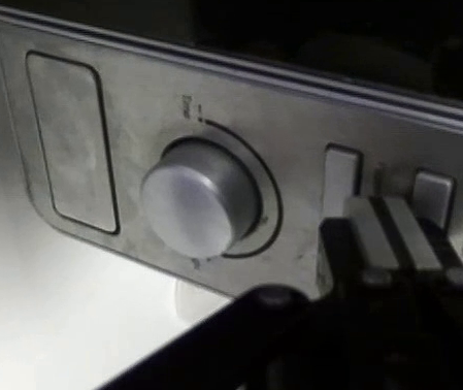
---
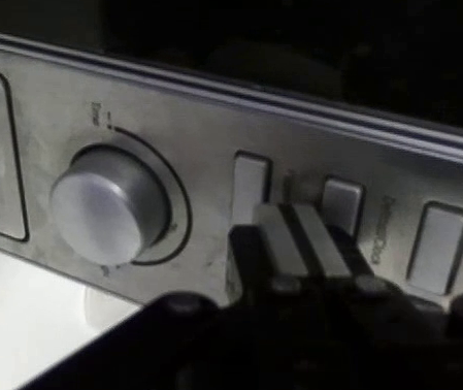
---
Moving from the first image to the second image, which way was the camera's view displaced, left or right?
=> right
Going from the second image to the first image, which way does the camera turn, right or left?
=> left
